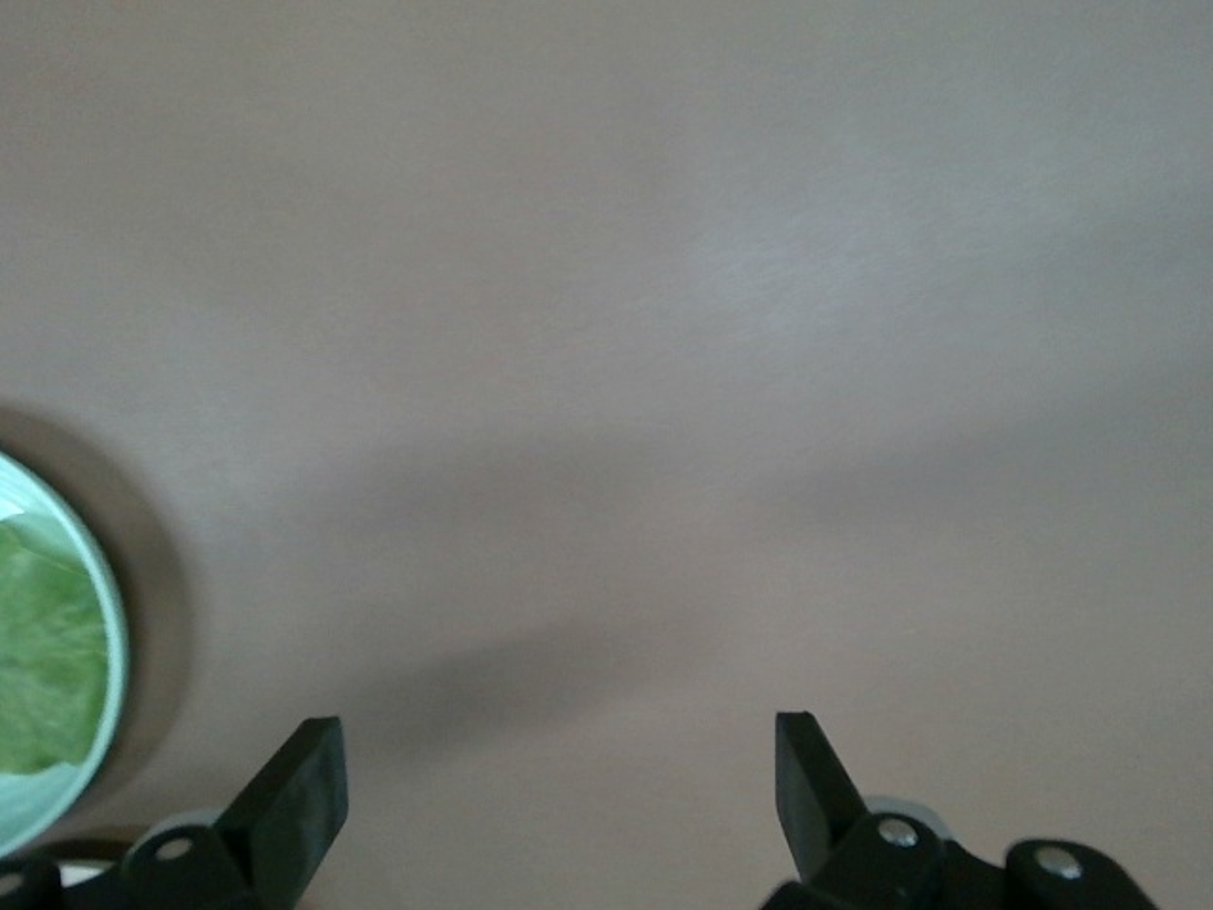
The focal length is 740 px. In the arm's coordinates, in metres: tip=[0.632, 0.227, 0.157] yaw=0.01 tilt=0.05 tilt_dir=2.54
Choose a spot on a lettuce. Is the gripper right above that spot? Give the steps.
Lettuce: pixel (38, 655)
Spot straight below the gripper: (596, 561)
Offset right in the image: about -0.236 m
Offset up in the image: about -0.035 m
Image right, in the arm's axes = (cos(yaw), sin(yaw)) = (cos(0.01), sin(0.01)) = (1.000, 0.010)
Image up, in the arm's axes = (-sin(yaw), cos(yaw)) = (-0.010, 1.000)
Move = offset right * image right + offset up * image up = -0.236 * (1.000, 0.010) + (-0.035) * (-0.010, 1.000) = (-0.236, -0.037) m
Goal = tip + move = (0.632, 0.227) + (-0.236, -0.037) = (0.396, 0.190) m
Distance to move = sqrt((-0.236)^2 + (-0.037)^2) = 0.239 m
Lined up (within 0.02 m)? 0.239 >= 0.02, so no
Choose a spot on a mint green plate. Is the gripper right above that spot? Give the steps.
Mint green plate: pixel (108, 626)
Spot straight below the gripper: (596, 561)
Offset right in the image: about -0.207 m
Offset up in the image: about -0.023 m
Image right, in the arm's axes = (cos(yaw), sin(yaw)) = (cos(0.01), sin(0.01)) = (1.000, 0.010)
Image up, in the arm's axes = (-sin(yaw), cos(yaw)) = (-0.010, 1.000)
Move = offset right * image right + offset up * image up = -0.207 * (1.000, 0.010) + (-0.023) * (-0.010, 1.000) = (-0.207, -0.025) m
Goal = tip + move = (0.632, 0.227) + (-0.207, -0.025) = (0.425, 0.202) m
Distance to move = sqrt((-0.207)^2 + (-0.025)^2) = 0.209 m
Lined up (within 0.02 m)? 0.209 >= 0.02, so no
